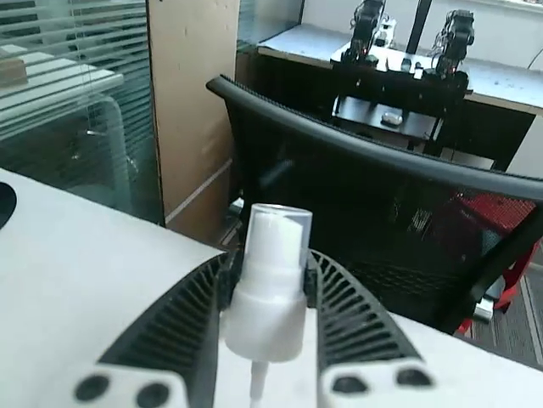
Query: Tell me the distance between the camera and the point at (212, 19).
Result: ~106.2 centimetres
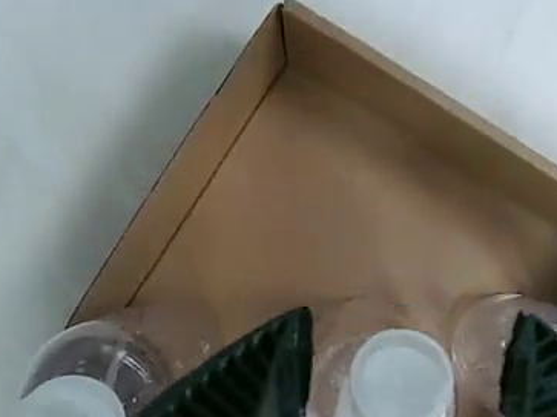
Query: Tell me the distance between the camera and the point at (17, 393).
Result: ~28.0 centimetres
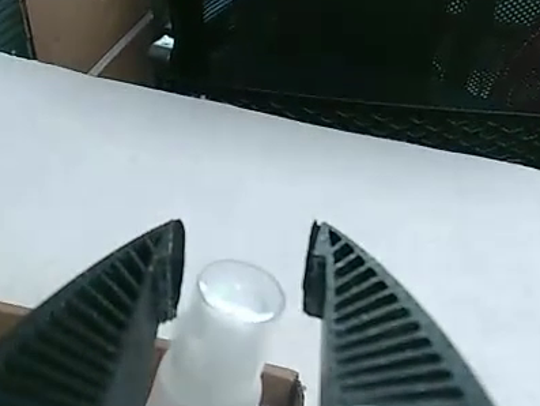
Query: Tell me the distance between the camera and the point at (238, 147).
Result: ~43.2 centimetres
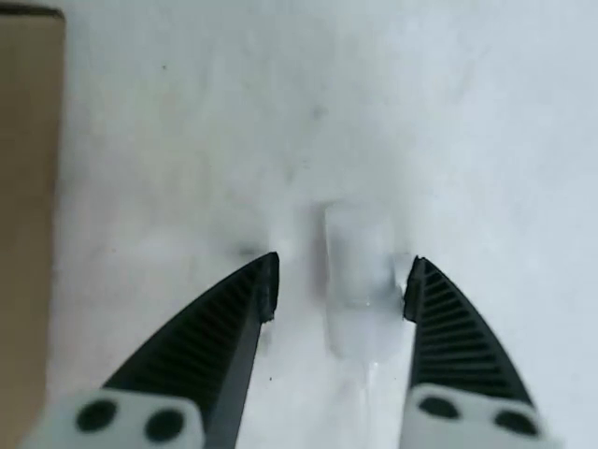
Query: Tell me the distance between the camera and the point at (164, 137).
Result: ~14.4 centimetres
